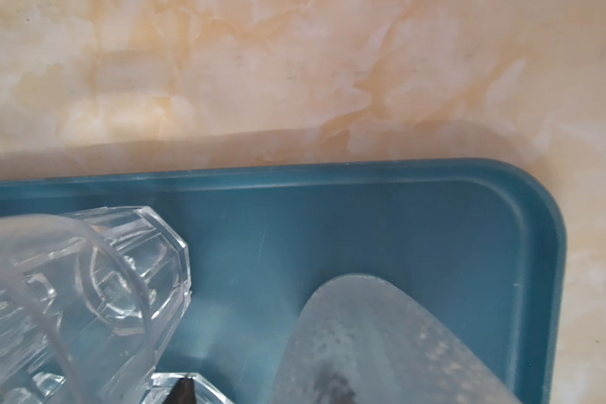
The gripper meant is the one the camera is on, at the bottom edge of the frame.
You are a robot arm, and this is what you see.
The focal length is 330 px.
- With respect to the gripper, is the dark teal tray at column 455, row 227 located on the left or on the right?
= right
- What's the forward offset of the dark teal tray from the fingertips along the tool axis, in cm?
= 5.6
- Vertical offset of the dark teal tray w.r.t. gripper axis, end-effector frame. Report lengths in cm. Count down as positive.
= -2.2
